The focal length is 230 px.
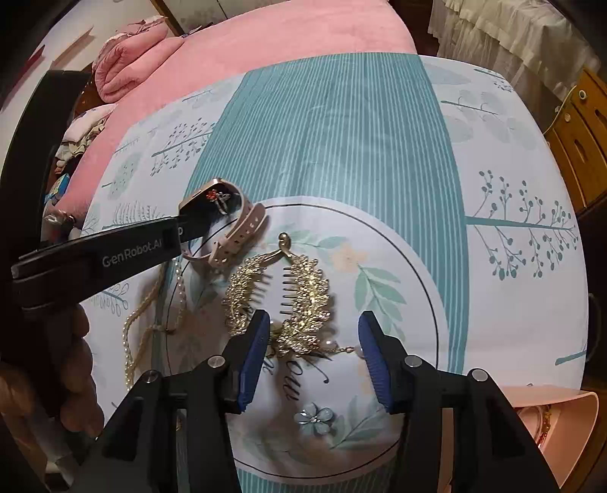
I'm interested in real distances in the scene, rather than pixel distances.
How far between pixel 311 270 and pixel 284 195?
0.06 m

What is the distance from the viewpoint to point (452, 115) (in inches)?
5.96

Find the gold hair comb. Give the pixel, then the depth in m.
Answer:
(281, 303), 0.142 m

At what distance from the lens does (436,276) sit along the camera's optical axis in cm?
12.5

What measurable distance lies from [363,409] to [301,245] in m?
0.11

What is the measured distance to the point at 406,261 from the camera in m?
0.13

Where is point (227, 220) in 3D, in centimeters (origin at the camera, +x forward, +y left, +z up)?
(16.8, 6.6, 3.1)

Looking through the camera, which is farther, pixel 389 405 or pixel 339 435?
pixel 339 435

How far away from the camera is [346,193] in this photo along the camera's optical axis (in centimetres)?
15.2

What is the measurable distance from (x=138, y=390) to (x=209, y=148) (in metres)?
0.22

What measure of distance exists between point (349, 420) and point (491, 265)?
0.13 metres

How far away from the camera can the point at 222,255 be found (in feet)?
0.49

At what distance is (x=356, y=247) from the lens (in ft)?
0.46

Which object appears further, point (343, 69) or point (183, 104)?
point (183, 104)

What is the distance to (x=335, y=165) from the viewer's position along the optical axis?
16.0cm

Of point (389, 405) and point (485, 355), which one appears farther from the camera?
point (485, 355)

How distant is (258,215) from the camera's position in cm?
15.4

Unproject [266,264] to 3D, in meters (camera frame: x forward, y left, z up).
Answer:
(0.151, 0.031, -0.003)
